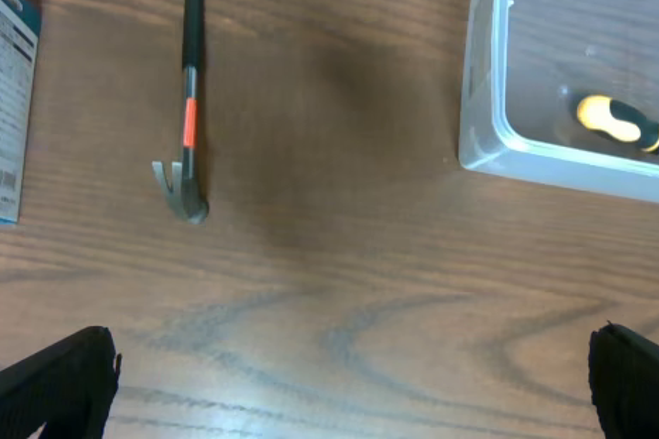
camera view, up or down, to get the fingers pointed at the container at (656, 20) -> up
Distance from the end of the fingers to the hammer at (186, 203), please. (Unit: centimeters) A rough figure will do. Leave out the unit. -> 24
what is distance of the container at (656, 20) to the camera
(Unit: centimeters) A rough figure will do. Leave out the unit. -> 40
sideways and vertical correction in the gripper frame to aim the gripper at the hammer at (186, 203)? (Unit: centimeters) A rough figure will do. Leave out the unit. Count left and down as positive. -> [12, 7]
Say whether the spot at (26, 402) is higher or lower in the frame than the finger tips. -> lower
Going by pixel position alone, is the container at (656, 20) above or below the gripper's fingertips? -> above
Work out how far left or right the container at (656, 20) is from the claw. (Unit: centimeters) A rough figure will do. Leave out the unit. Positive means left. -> -26
